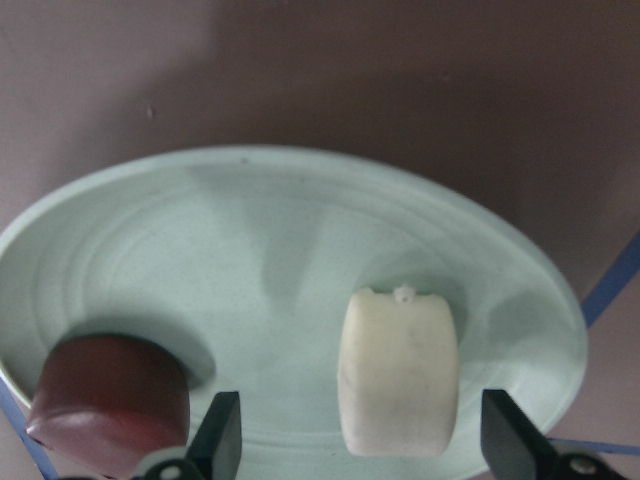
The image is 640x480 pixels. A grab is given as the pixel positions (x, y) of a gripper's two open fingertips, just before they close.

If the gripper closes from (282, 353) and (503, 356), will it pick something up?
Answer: Yes

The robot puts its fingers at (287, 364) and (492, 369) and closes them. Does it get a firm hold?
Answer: Yes

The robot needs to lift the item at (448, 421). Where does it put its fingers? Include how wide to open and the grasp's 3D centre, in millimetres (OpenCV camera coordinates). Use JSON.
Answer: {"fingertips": [[308, 344], [477, 347]], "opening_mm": 59, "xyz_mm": [24, 37, 161]}

